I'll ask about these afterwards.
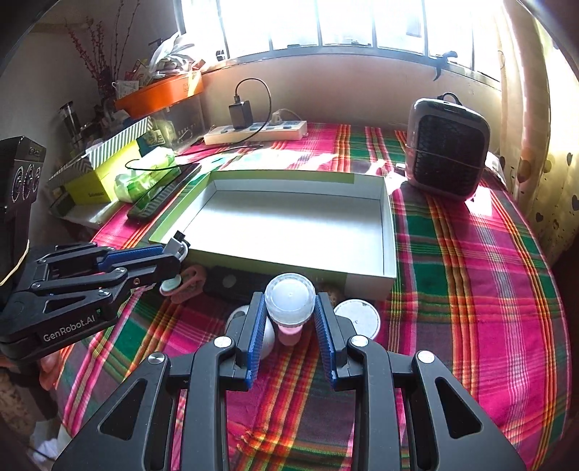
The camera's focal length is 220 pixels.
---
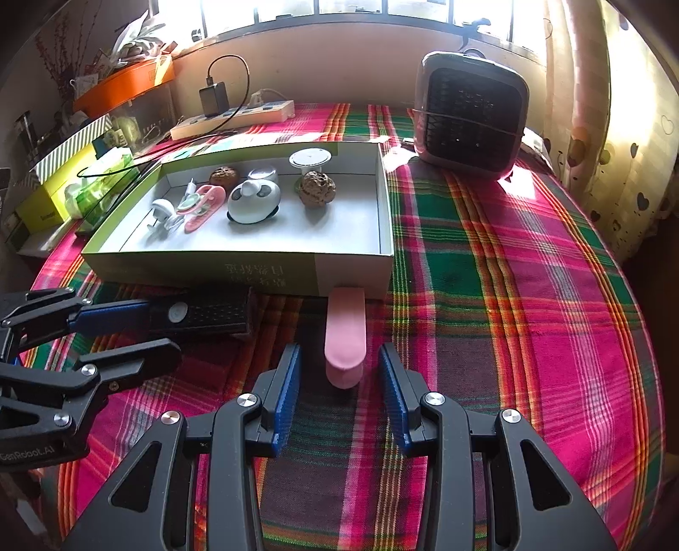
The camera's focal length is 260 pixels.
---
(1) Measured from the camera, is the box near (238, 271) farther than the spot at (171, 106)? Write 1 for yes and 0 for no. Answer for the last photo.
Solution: 0
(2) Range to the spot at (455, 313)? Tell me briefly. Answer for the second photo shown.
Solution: Approximately 14.1 centimetres.
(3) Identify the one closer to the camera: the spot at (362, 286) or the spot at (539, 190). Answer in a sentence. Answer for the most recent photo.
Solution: I'd say the spot at (362, 286).
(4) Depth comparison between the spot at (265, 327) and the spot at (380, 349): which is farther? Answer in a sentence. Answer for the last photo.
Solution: The farther one is the spot at (265, 327).
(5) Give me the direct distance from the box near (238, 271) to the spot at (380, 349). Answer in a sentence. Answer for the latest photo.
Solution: I get 8.4 centimetres.
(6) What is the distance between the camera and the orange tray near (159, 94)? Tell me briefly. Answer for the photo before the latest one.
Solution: Depth: 40.1 centimetres.
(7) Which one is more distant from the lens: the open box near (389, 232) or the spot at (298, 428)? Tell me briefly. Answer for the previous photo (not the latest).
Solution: Farther: the open box near (389, 232)
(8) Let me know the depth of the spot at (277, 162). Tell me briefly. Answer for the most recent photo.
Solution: About 22.6 centimetres from the camera.
